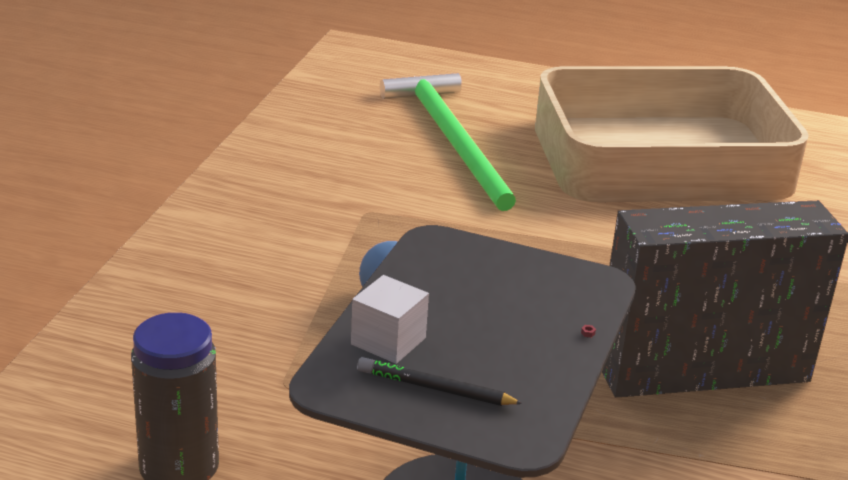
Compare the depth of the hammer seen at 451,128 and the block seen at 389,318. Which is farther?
The hammer is further away.
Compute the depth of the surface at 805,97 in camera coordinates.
3.60m, roughly.
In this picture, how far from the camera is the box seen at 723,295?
Estimated at 1.22m.
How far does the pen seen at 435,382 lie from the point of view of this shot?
About 0.94m from the camera.
